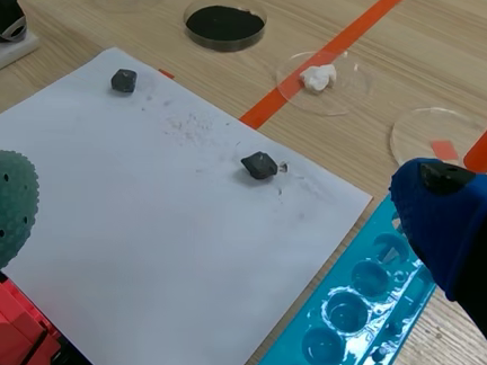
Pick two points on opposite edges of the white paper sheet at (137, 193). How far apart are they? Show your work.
Actual size ≈ 21.1 cm
Edges: (44, 312), (208, 104)
Size in the image = √((208 − 44)² + (312 − 104)²) = 265 px
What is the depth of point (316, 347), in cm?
24.5
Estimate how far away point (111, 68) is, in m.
0.42
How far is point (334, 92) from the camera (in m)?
0.42
